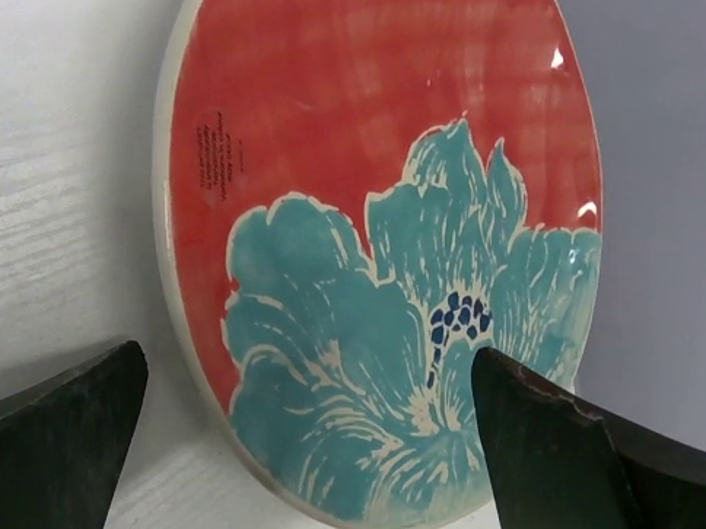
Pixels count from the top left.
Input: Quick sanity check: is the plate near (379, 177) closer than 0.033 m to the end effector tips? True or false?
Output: false
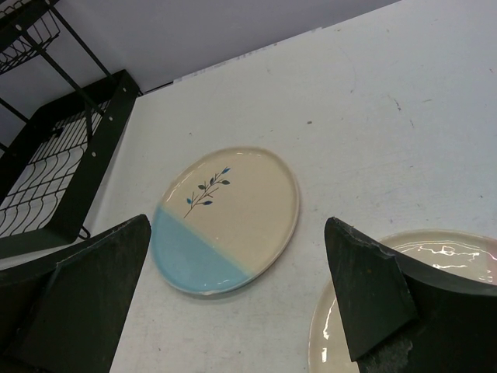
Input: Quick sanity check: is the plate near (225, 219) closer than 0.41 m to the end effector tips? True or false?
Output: true
